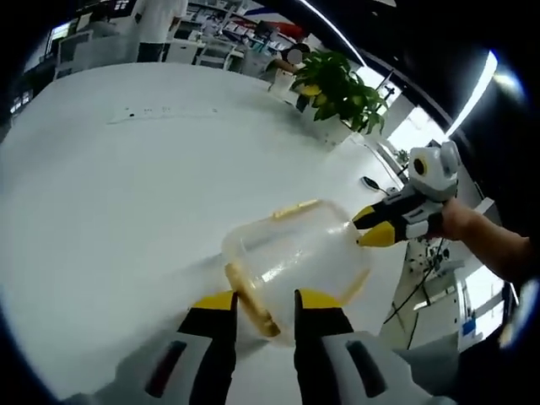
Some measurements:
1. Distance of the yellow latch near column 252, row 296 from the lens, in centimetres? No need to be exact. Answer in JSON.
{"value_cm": 11}
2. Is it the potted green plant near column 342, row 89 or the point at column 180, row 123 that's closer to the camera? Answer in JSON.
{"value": "point at column 180, row 123"}
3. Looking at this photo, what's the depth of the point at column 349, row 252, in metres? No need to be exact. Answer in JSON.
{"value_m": 0.19}
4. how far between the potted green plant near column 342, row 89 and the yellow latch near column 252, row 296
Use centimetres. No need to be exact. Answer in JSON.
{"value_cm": 60}
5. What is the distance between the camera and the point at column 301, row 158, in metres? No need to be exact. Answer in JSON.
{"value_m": 0.44}
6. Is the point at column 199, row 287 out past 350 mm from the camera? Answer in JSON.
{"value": false}
